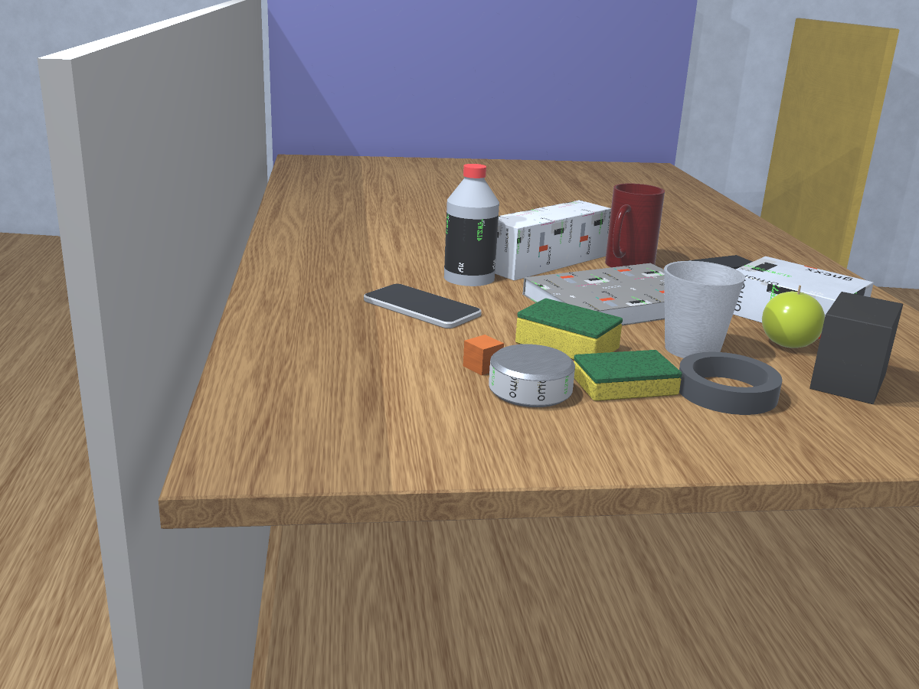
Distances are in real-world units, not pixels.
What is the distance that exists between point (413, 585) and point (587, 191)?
890 millimetres

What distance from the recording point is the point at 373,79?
1944 mm

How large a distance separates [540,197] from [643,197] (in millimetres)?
468

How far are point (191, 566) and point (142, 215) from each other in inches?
16.92

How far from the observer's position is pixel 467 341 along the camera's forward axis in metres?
0.946

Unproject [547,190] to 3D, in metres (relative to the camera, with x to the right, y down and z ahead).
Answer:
(0.175, -0.305, 1.771)

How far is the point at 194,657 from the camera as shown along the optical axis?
1009 mm

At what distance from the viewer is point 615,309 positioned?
1081 millimetres

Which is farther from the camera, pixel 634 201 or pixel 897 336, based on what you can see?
pixel 634 201

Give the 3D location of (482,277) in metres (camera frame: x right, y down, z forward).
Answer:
(0.031, -0.090, 1.206)

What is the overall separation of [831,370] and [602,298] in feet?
0.946

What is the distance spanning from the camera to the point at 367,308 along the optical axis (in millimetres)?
1109

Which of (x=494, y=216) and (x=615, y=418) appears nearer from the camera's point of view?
(x=615, y=418)

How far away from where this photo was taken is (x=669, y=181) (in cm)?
190.7

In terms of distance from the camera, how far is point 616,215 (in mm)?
1284

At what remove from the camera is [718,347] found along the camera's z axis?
1004 mm
